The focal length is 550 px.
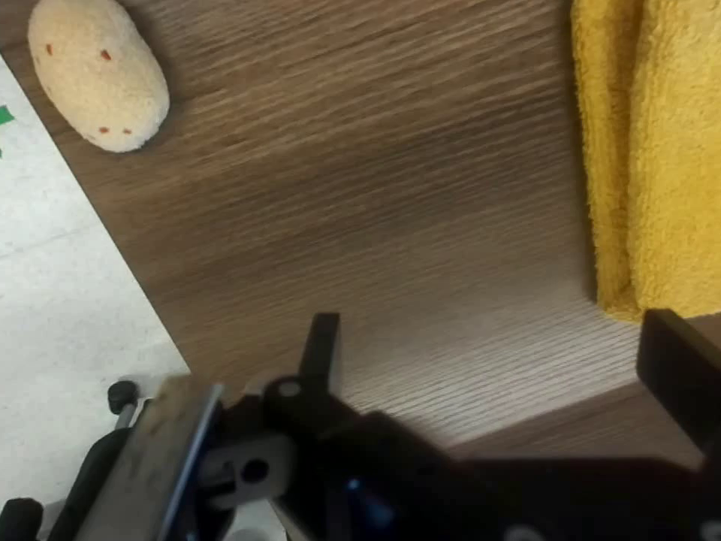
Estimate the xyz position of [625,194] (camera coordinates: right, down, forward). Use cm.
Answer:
(12.0, -3.5, 24.2)

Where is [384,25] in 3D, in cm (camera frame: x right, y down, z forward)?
(1.0, -9.9, 22.3)

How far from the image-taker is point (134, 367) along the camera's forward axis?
104.7 cm

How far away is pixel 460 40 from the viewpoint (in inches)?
8.90

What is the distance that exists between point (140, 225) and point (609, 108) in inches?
8.26

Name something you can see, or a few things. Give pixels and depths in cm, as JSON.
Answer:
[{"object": "small beige ball", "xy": [101, 75], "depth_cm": 19.6}, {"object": "dark brown wood-grain table", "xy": [372, 247], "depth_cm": 26.2}]

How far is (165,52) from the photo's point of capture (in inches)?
8.83

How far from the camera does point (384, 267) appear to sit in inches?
10.48

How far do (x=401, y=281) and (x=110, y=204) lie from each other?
0.135m

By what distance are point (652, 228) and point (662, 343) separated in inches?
4.17

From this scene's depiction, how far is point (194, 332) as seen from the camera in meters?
0.276

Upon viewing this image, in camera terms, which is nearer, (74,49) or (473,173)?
(74,49)

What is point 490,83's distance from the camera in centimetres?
23.3

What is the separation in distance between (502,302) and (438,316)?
0.034 metres

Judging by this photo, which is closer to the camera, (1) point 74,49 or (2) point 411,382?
(1) point 74,49

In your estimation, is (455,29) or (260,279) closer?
(455,29)

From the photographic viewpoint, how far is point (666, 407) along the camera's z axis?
14.1 cm

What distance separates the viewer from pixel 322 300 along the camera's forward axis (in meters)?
0.272
